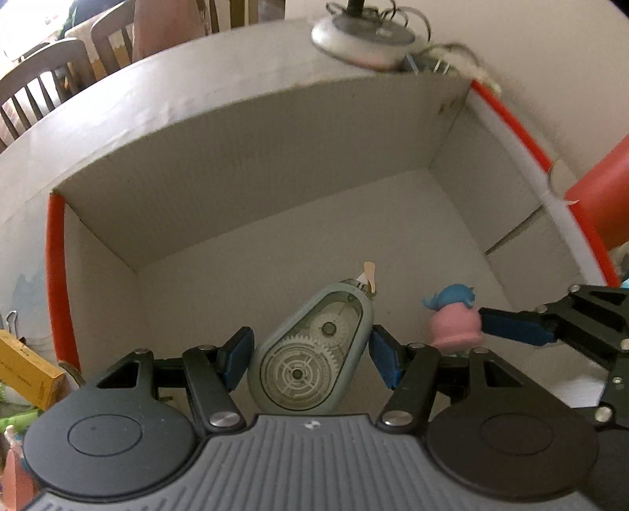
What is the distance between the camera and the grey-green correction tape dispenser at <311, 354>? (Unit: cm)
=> That's 12.7 cm.
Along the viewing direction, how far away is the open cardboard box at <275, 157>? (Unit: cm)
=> 16.9 cm.
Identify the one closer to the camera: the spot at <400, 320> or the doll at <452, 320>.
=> The doll at <452, 320> sits closer.
